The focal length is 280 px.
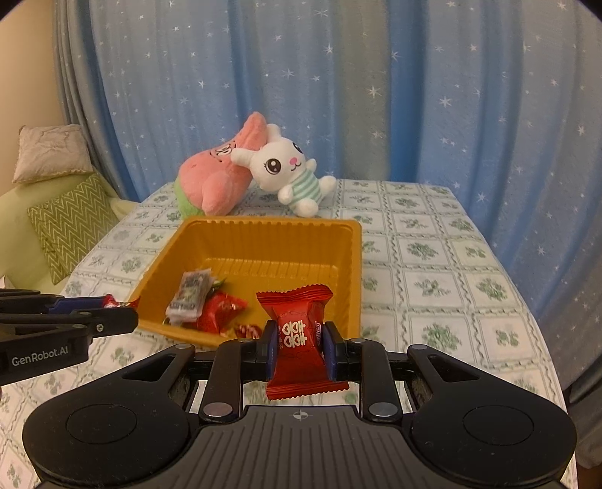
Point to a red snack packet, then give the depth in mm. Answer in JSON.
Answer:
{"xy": [299, 335], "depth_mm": 124}

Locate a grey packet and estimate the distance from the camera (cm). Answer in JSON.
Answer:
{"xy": [191, 294], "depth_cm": 31.8}

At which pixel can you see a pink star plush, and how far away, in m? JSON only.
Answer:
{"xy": [218, 177], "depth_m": 0.468}

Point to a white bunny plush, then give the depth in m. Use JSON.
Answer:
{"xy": [290, 169], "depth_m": 0.493}

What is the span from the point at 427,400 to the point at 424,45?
2.434ft

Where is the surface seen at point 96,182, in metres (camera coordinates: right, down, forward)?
(-0.951, -0.305, 1.039)

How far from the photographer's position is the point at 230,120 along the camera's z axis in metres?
0.83

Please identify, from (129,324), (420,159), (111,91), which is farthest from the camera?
(111,91)

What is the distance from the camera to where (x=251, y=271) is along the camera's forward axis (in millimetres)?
411

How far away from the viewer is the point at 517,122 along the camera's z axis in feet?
1.65

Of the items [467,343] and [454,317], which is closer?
[467,343]

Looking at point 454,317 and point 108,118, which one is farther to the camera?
point 108,118

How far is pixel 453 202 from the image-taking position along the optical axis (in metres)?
0.56

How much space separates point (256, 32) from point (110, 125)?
0.91m

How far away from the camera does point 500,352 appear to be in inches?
10.47

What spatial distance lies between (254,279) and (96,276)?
1.031 ft

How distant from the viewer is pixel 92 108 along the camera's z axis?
949mm

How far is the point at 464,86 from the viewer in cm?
50.3

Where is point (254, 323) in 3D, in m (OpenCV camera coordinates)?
(-0.056, 0.096, 0.332)

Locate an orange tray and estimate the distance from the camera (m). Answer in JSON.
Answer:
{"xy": [354, 264], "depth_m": 0.319}

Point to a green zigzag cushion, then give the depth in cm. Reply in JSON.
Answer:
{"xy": [71, 226], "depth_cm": 90.1}

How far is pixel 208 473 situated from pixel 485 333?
0.37 m

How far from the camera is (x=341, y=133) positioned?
690 mm
